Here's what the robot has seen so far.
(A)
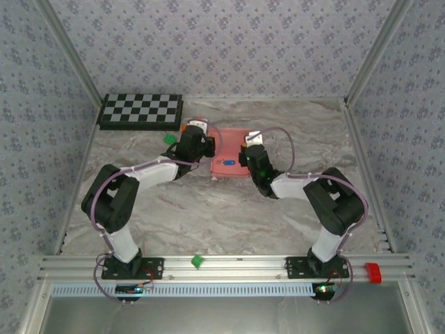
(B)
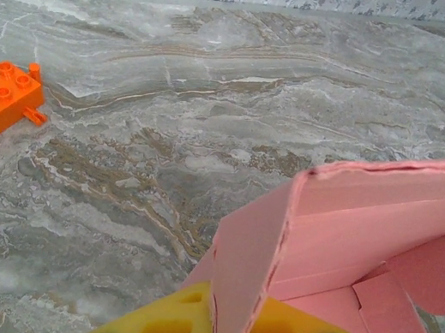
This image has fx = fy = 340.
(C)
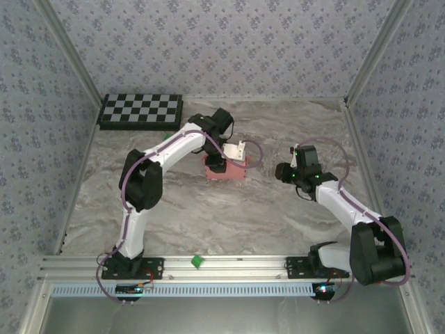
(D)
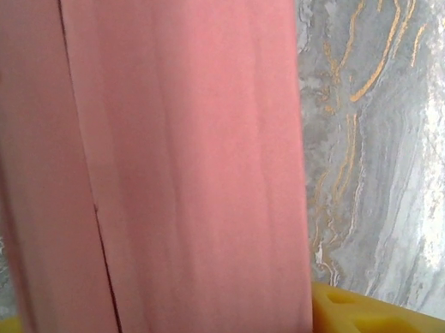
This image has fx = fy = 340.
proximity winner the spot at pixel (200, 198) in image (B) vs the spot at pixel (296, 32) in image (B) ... the spot at pixel (200, 198) in image (B)
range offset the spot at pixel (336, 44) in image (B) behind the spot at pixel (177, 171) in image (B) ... 6 in
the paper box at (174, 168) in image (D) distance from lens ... 2 in
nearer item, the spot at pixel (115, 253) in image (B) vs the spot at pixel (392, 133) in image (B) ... the spot at pixel (115, 253) in image (B)
